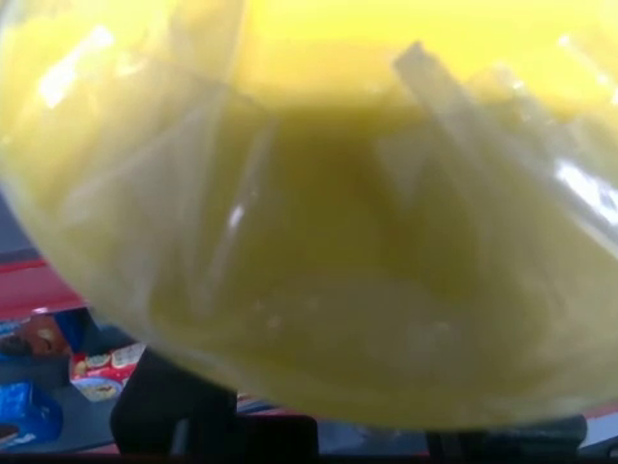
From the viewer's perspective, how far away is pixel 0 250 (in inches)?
10.30

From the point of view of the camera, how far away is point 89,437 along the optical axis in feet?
1.827

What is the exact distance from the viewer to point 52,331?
0.580 m

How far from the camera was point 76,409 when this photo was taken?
57.3cm

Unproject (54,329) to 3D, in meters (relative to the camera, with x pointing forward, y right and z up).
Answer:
(0.578, -0.367, -0.140)

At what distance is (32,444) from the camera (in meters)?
0.536

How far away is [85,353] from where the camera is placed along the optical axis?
0.555 metres

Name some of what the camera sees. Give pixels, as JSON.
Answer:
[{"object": "translucent yellow lid", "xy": [339, 205]}]

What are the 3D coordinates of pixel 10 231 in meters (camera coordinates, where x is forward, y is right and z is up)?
(0.271, -0.203, 0.001)

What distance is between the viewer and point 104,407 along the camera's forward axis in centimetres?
57.9

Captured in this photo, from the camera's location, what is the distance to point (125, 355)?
557 mm
